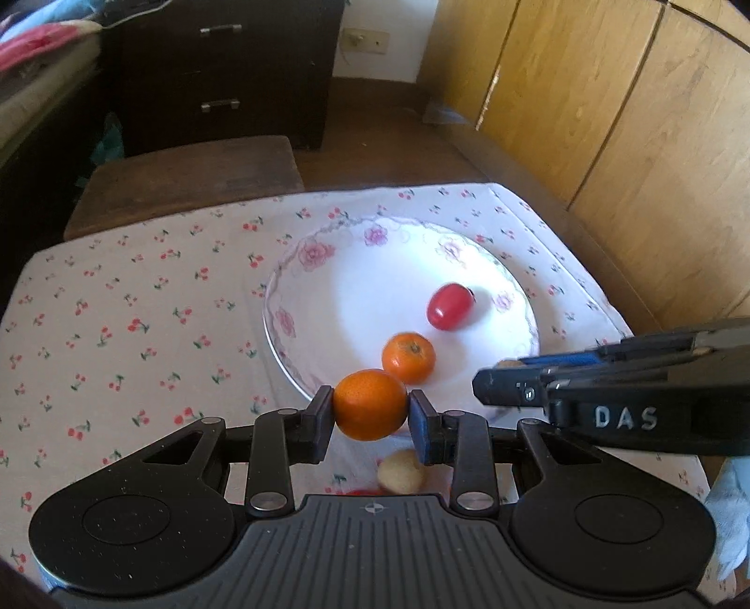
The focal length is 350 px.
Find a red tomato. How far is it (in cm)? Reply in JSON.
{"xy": [450, 307], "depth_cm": 23.6}
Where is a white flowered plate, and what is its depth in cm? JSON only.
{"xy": [300, 263], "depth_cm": 24.6}
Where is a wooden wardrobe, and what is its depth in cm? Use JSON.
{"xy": [610, 117], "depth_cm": 53.1}
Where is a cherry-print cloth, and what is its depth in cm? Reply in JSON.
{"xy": [141, 305], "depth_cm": 22.8}
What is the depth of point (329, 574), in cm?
4.3
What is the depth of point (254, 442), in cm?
8.4
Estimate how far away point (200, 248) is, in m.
0.276
